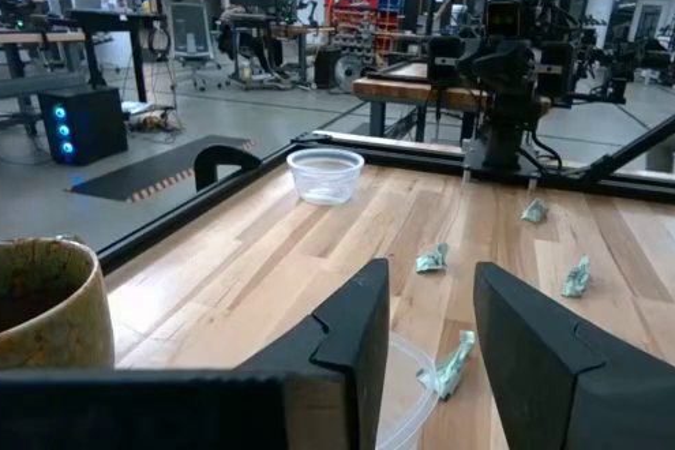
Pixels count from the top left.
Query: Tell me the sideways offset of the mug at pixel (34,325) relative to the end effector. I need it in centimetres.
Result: 16.6 centimetres to the left or so.
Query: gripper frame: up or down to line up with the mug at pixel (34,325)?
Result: Move down.
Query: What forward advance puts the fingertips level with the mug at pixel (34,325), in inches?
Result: Estimated 2.4 inches.
